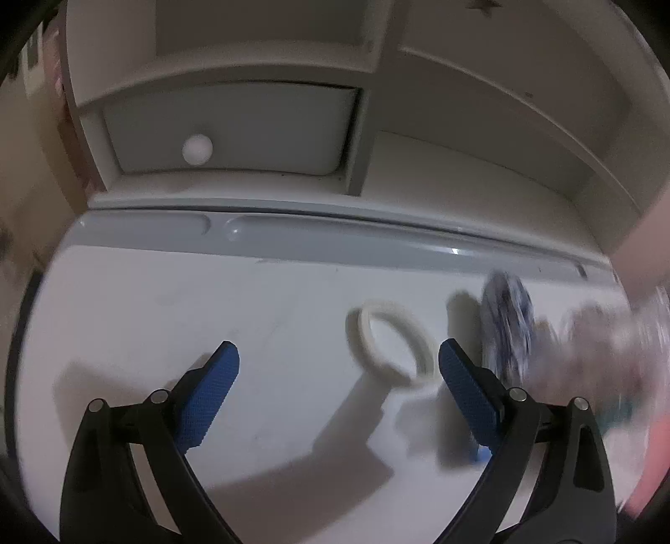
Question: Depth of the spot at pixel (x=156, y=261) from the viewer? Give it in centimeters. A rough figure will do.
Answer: 15

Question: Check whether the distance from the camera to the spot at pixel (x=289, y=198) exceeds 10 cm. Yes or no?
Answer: Yes.

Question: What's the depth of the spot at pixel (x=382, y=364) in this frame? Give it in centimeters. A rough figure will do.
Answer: 14

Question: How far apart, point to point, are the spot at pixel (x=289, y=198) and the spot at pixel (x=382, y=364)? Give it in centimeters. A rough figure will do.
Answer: 14

